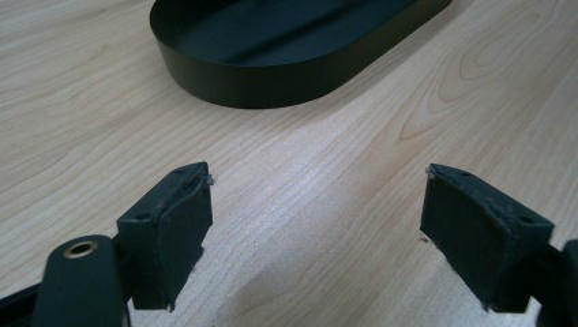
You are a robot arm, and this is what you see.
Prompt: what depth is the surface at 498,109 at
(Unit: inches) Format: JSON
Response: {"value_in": 7}

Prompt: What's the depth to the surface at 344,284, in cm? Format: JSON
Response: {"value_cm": 12}

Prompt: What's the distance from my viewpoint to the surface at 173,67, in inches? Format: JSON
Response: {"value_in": 7}

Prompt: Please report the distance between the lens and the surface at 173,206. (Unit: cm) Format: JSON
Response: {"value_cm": 7}

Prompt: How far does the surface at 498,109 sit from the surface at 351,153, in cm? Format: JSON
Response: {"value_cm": 10}

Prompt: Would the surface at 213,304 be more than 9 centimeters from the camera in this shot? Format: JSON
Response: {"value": true}

